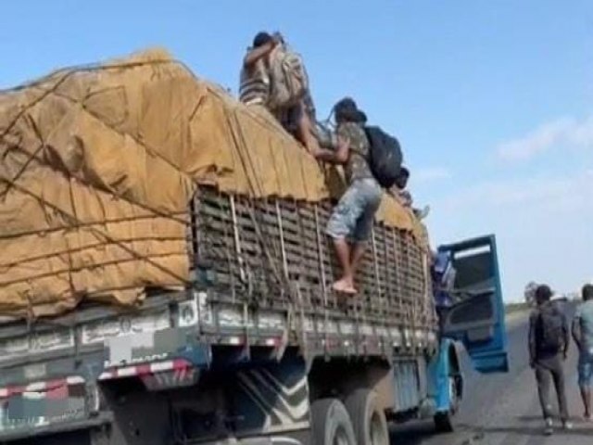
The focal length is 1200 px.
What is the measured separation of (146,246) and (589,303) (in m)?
9.99

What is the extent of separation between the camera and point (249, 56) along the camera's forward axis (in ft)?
37.4

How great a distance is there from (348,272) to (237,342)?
2772 mm

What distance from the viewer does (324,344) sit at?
29.7 feet

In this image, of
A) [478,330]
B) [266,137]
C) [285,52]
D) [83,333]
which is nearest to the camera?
[83,333]

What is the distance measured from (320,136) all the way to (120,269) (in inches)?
160

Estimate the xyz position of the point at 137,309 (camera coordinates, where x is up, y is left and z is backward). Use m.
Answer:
(-0.51, 0.93, -6.98)

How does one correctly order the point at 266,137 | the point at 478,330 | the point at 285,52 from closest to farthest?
the point at 266,137 < the point at 285,52 < the point at 478,330

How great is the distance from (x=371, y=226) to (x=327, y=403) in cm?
209

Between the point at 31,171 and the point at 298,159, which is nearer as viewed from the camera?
the point at 31,171

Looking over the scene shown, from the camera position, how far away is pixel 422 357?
44.9ft

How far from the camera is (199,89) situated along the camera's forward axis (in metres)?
7.55

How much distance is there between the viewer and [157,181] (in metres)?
7.16

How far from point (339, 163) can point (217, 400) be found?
3084mm

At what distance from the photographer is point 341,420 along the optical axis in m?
9.28

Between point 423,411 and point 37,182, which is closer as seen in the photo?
point 37,182

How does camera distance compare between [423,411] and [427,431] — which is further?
[427,431]

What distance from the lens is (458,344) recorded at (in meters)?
16.0

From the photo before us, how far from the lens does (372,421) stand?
1046cm

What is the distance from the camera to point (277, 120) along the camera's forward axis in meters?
10.6

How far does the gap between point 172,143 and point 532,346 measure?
9.00 m

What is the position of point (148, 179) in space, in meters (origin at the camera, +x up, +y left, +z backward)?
(0.26, 0.89, -7.17)

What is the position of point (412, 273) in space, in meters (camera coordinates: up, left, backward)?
(-0.57, -1.32, -13.59)
